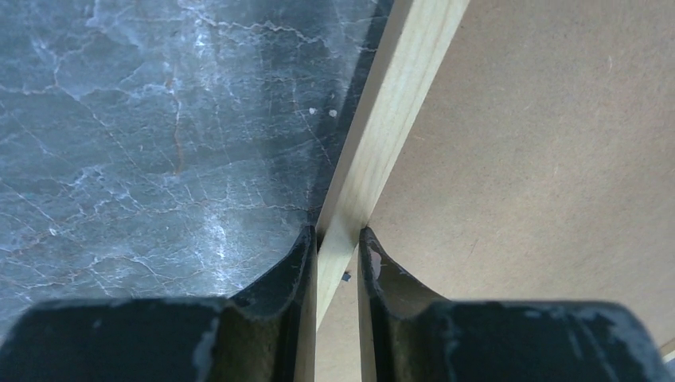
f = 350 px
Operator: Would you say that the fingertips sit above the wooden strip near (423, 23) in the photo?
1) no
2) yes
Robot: 1
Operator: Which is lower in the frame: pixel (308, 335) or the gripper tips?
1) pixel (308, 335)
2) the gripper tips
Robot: 1
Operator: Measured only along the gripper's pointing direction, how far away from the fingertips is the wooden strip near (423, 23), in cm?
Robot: 1.8 centimetres
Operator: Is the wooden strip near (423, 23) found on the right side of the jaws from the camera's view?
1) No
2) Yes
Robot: 2
